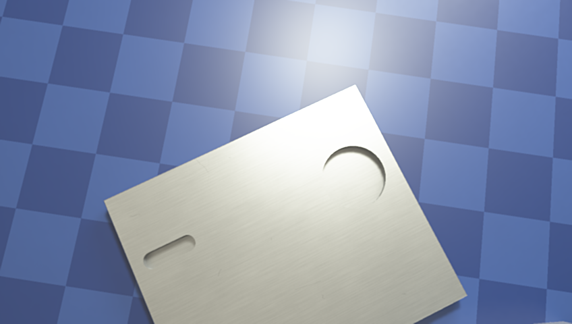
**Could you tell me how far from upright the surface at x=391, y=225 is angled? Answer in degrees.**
90 deg

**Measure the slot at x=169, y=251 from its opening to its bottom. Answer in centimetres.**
0.8 centimetres

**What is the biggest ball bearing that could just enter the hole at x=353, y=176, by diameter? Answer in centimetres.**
5.0 centimetres

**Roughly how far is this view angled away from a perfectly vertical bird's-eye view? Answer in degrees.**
11 deg

